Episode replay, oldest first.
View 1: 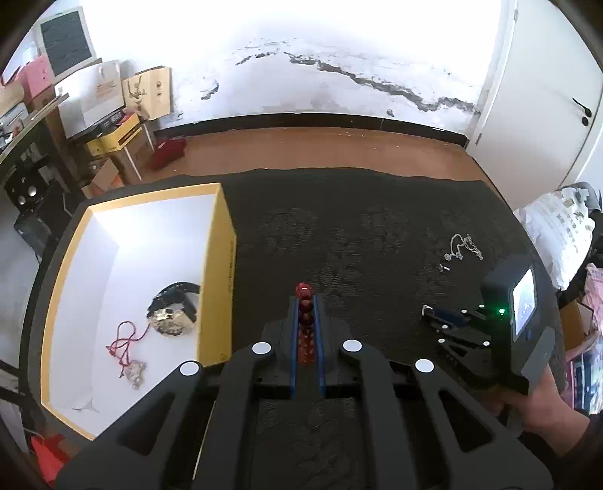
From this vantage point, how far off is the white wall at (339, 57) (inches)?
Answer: Approx. 41.5 inches.
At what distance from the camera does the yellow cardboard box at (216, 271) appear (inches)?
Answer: Approx. 9.0 inches.
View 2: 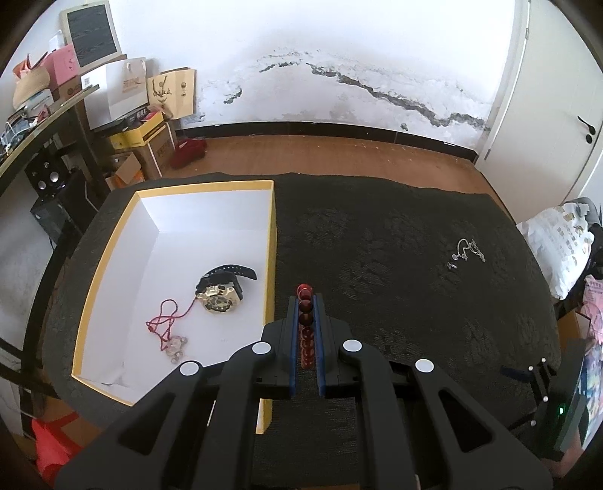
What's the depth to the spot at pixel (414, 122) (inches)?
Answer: Approx. 55.0 inches.
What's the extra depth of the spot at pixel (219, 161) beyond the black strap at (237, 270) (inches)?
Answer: Approx. 39.4 inches.
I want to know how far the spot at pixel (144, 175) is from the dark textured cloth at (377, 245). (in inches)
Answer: Approx. 52.4 inches.
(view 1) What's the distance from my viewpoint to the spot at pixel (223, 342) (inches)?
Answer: Approx. 8.7 inches.
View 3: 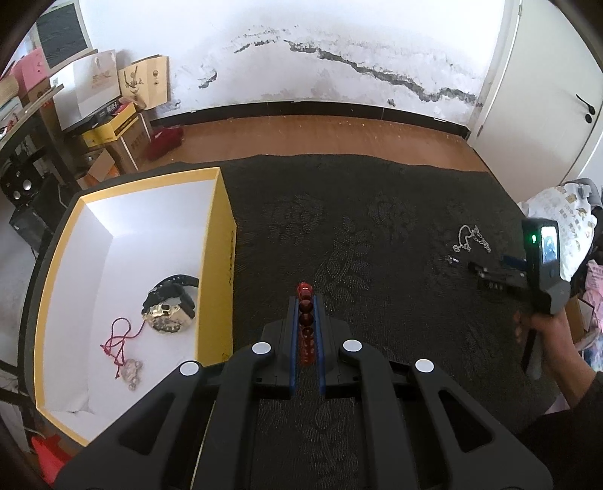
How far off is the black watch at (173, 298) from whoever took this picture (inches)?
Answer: Approx. 9.7 inches.
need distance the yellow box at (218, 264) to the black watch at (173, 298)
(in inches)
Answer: Approx. 3.8 inches.
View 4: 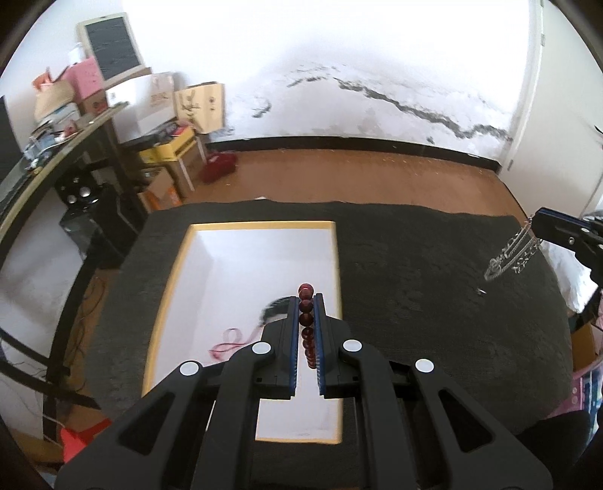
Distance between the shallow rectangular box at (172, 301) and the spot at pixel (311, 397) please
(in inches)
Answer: Approx. 9.8 inches.
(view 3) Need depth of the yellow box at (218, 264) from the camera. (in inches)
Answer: Approx. 8.5 inches.
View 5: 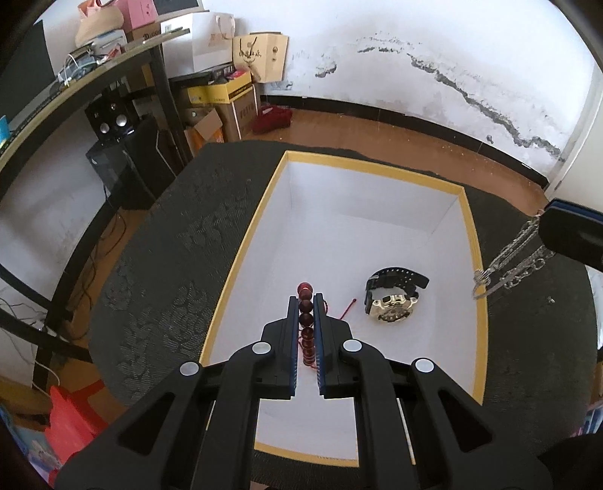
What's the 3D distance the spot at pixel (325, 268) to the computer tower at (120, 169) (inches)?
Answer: Approx. 38.4 inches.
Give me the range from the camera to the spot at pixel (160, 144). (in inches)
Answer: Approx. 31.5 inches.
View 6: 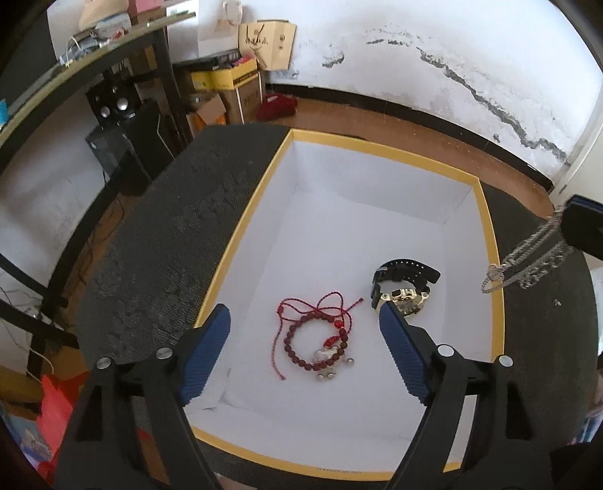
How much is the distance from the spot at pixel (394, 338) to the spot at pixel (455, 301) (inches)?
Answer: Approx. 7.8 inches.
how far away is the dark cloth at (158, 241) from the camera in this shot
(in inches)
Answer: Approx. 11.8 inches.
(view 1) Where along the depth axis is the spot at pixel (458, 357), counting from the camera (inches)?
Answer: Approx. 6.7 inches.
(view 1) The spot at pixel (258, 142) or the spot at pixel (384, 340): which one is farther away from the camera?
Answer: The spot at pixel (258, 142).
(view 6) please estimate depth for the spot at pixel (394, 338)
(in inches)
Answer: Approx. 3.7 inches.
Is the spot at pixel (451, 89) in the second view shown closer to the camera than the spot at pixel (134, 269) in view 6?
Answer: No.
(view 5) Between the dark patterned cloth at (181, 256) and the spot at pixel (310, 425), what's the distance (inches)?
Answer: Approx. 11.6 inches.
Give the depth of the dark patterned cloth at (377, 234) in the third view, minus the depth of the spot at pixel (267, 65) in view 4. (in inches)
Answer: -31.0 inches.
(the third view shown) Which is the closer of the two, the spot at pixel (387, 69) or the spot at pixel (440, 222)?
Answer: The spot at pixel (440, 222).
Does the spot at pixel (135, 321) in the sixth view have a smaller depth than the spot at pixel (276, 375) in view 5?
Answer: No.
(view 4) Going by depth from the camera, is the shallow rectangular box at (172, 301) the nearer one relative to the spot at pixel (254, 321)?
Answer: Yes.
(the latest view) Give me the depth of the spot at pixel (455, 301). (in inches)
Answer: Approx. 9.0 inches.
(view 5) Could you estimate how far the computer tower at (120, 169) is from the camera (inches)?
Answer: Approx. 28.6 inches.
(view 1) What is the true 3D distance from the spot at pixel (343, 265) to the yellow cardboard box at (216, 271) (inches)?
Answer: Approx. 7.0 inches.
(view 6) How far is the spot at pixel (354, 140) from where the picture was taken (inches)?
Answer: Approx. 9.4 inches.
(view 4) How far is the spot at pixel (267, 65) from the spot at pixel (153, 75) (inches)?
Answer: Approx. 27.3 inches.
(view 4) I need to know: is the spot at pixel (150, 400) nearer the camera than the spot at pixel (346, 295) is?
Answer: Yes.
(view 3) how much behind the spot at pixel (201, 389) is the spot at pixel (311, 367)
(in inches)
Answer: Approx. 6.6 inches.
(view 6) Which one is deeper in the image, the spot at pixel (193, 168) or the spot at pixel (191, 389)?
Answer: The spot at pixel (193, 168).
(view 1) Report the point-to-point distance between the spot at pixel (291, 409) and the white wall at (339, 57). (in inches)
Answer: Approx. 62.5 inches.
